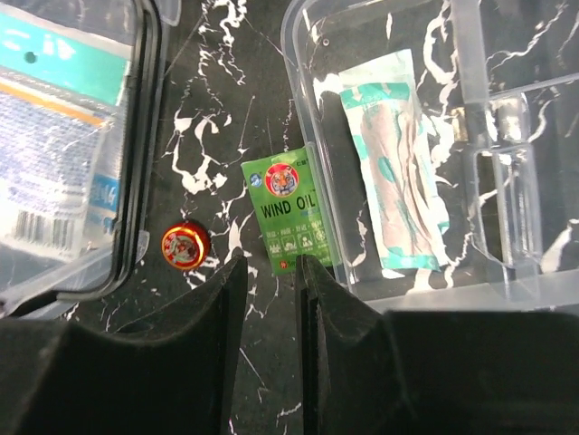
What's the depth of the spot at pixel (286,294) in this frame? No need to be exact.
20cm
Next, the distance between the spot at pixel (256,201) and the spot at pixel (496,62). No need to be exact.
12cm
The spot at pixel (496,62) vs the spot at pixel (194,171), which is nearer the lens?
the spot at pixel (496,62)
Could you estimate how far the spot at pixel (526,187) is from the camera? No need to be exact.
16cm
What distance is the spot at pixel (256,201) from the camera at? No need to be exact.
16cm
Is it the spot at pixel (147,238) or the spot at pixel (428,178) that's farther from the camera?
the spot at pixel (147,238)
How far off is the spot at pixel (526,187) from the spot at pixel (194,171)? No need to be exact.
16cm
